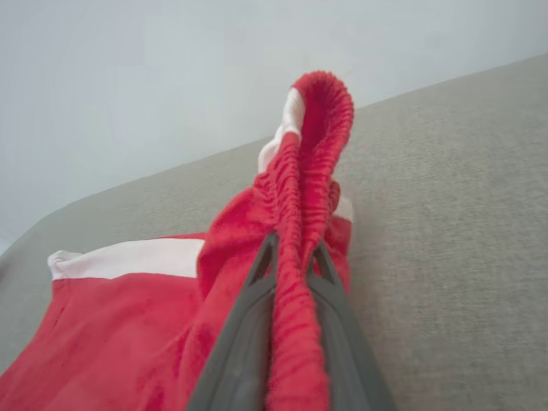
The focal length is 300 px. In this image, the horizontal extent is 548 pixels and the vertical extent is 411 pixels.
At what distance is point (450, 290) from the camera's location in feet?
0.434

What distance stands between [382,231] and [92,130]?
2.272 feet

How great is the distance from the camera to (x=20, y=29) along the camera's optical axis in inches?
22.67

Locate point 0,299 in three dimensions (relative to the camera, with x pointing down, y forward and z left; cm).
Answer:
(10.2, 33.9, 29.7)

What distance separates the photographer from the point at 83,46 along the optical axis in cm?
57.1

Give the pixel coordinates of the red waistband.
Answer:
(309, 128)

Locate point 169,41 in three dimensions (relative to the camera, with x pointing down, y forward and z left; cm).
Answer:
(-26.7, 53.1, 16.9)

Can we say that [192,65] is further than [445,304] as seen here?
Yes

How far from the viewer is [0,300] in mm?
337

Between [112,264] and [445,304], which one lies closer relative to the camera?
[445,304]

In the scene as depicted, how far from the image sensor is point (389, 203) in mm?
192

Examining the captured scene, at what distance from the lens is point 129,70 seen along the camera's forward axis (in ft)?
1.899

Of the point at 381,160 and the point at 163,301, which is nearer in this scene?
the point at 163,301

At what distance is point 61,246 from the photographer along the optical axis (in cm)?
38.0

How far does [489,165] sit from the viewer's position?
0.179m

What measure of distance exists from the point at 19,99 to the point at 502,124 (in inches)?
33.10

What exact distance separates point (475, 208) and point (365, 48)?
388mm

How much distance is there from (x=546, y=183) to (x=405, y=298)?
0.103m
